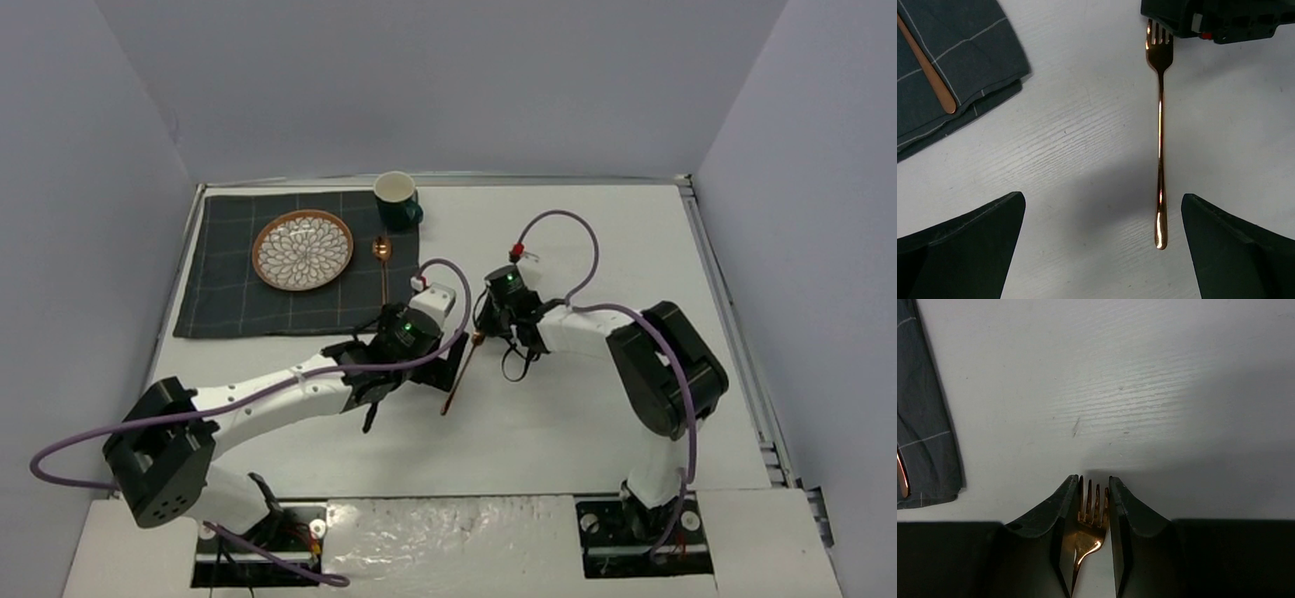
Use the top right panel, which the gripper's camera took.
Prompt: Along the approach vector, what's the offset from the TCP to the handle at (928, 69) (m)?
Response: 0.117 m

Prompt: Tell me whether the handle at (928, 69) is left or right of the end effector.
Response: left

